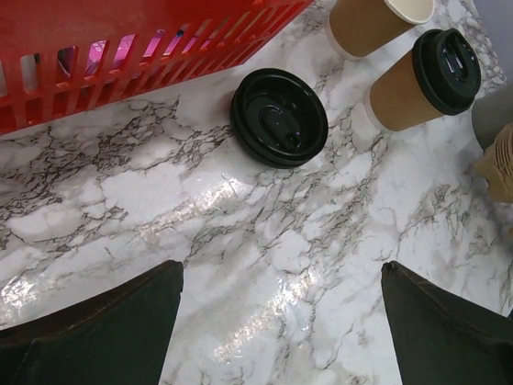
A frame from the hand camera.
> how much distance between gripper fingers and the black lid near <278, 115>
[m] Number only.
0.219
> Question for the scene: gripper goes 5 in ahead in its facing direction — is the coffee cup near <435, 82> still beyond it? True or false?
true
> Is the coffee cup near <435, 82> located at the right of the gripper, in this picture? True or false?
true
